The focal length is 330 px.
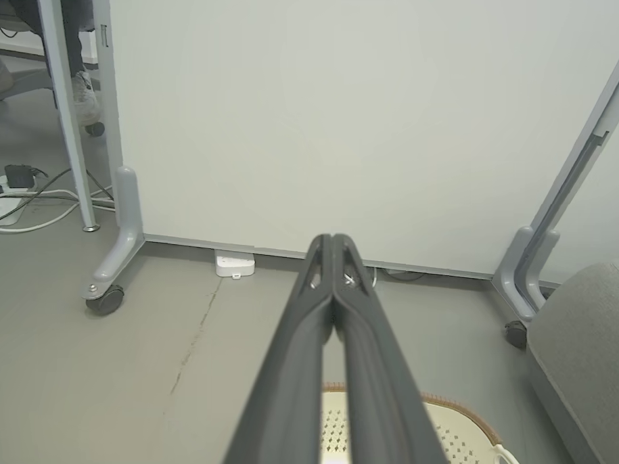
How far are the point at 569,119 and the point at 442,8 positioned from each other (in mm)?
372

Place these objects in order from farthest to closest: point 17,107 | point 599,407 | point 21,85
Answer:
1. point 17,107
2. point 21,85
3. point 599,407

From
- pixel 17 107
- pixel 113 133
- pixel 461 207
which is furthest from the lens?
pixel 17 107

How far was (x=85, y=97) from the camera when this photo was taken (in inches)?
52.66

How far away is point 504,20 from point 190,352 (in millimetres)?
864

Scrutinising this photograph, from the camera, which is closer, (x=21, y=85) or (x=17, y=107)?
(x=21, y=85)

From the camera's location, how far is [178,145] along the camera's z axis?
71.2 centimetres

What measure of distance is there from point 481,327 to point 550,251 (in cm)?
28.3

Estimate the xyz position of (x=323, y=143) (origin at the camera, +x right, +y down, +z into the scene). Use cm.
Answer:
(3.2, -19.0, 69.5)

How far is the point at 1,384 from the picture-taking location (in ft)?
1.866

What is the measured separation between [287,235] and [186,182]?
258mm

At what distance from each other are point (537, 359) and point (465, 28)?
0.638 m

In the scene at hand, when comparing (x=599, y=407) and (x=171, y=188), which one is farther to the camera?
(x=171, y=188)

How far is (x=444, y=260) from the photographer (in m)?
0.856

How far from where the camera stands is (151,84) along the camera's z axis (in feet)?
2.126

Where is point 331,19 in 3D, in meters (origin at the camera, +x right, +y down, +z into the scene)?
(0.039, -0.382, 0.574)

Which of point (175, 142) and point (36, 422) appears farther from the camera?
point (175, 142)

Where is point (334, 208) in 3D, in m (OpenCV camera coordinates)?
(0.062, -0.056, 0.780)

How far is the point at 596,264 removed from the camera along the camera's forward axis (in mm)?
538

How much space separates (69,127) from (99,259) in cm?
32.9

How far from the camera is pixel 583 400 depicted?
1.558 ft

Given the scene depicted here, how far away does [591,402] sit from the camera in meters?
0.461

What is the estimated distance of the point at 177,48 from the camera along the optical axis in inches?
24.09
